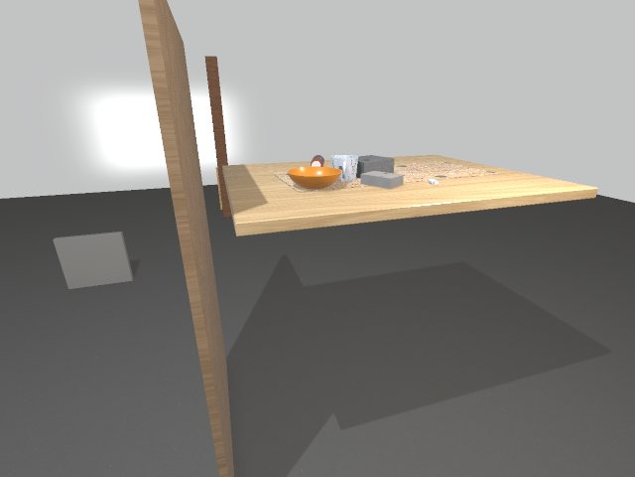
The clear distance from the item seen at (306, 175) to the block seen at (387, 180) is 58 mm.
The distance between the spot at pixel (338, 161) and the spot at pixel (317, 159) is 175 mm.
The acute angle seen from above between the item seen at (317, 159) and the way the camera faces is 4 degrees.
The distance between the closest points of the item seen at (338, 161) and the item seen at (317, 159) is 87 mm.
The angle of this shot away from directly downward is 68 degrees.
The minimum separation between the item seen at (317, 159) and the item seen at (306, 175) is 130 mm.
